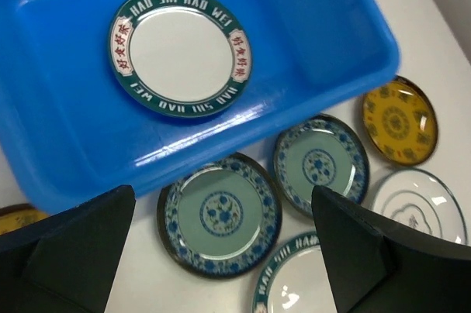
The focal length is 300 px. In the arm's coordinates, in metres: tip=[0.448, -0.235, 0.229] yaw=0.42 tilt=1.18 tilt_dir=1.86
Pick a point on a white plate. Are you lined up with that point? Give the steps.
White plate: at (413, 197)
Spot straight below the gripper: (179, 222)
Gap right in the image ≈ 0.353 m
Gap up in the image ≈ 0.040 m
Image right, in the arm's axes = (cos(yaw), sin(yaw)) = (cos(0.42), sin(0.42)) = (0.913, 0.408)
Image up, in the arm's axes = (-sin(yaw), cos(yaw)) = (-0.408, 0.913)
Move = gap right × image right + gap up × image up = 0.353 × (0.913, 0.408) + 0.040 × (-0.408, 0.913) = (0.306, 0.181) m
New position = tip + move = (0.448, -0.235) + (0.306, 0.181) = (0.754, -0.054) m
Length of the move = √(0.306² + 0.181²) = 0.356 m
Lined up (within 0.02 m)? 0.356 ≥ 0.02, so no
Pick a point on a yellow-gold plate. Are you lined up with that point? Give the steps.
Yellow-gold plate: at (400, 119)
Spot straight below the gripper: (179, 222)
Gap right in the image ≈ 0.345 m
Gap up in the image ≈ 0.166 m
Image right, in the arm's axes = (cos(yaw), sin(yaw)) = (cos(0.42), sin(0.42)) = (0.913, 0.408)
Image up, in the arm's axes = (-sin(yaw), cos(yaw)) = (-0.408, 0.913)
Move = gap right × image right + gap up × image up = 0.345 × (0.913, 0.408) + 0.166 × (-0.408, 0.913) = (0.247, 0.292) m
New position = tip + move = (0.448, -0.235) + (0.247, 0.292) = (0.695, 0.057) m
Length of the move = √(0.247² + 0.292²) = 0.382 m
Lined up (within 0.02 m)? 0.382 ≥ 0.02, so no
